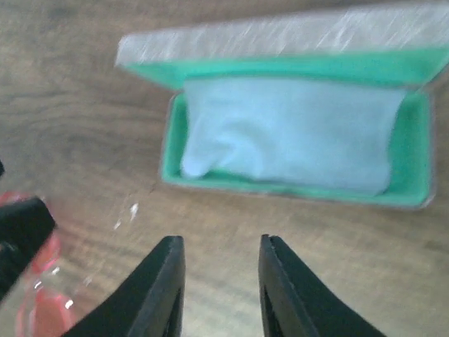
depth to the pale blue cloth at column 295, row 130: 0.20m
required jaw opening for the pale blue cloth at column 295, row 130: 0.06m
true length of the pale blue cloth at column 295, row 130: 0.12m
